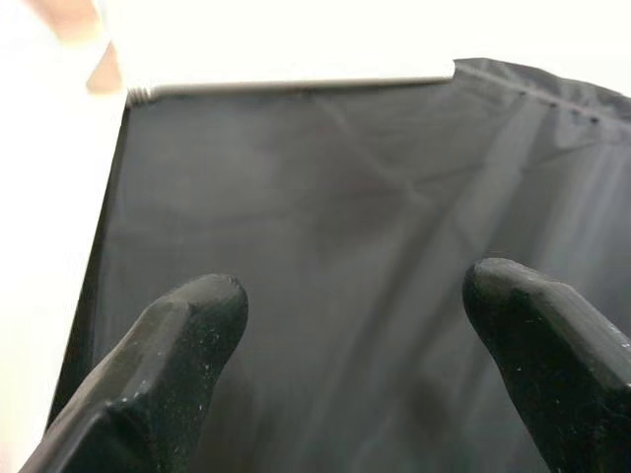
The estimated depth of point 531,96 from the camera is 19 inches.
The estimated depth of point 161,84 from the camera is 16 inches.
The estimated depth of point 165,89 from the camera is 16 inches.
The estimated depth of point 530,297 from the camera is 3 inches.
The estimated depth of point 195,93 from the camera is 17 inches.
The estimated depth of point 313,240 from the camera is 10 inches.
